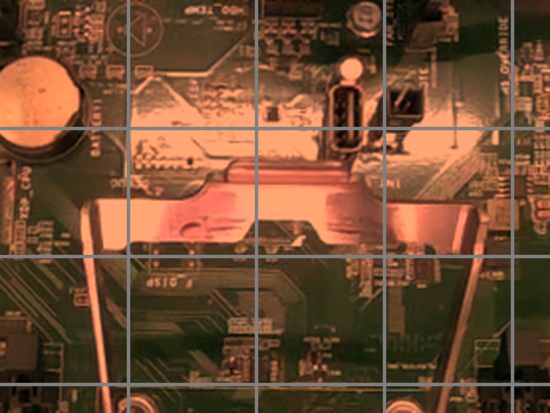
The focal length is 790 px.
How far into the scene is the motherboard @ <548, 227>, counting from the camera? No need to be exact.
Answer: 17 cm.
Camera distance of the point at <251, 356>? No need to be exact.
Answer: 16 cm from the camera.
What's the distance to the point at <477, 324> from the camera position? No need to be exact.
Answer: Maybe 17 cm.
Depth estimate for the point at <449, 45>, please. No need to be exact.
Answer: Close to 18 cm.
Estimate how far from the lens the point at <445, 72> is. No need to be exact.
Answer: It's roughly 18 cm from the lens.
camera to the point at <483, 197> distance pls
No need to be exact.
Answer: Its depth is about 17 cm.
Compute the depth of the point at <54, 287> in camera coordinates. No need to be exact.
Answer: The depth is 16 cm.
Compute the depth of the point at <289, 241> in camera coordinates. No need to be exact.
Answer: It's 17 cm away.
